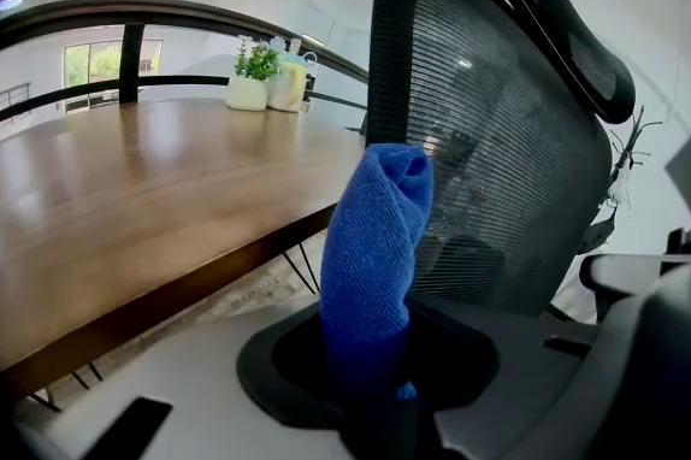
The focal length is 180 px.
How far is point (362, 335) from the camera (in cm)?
7.0
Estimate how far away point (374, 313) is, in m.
0.070
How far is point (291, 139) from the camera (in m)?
0.290
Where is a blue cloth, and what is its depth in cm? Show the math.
Location: (383, 208)
Edge pixels: (322, 268), (411, 276)
Span in the image = sqrt((411 - 322)^2 + (276 - 268)^2) = 89 px
Real span: about 3.9 cm
Distance = focal length * real span / span in the image = 180 * 3.9 / 89 = 7.9 cm
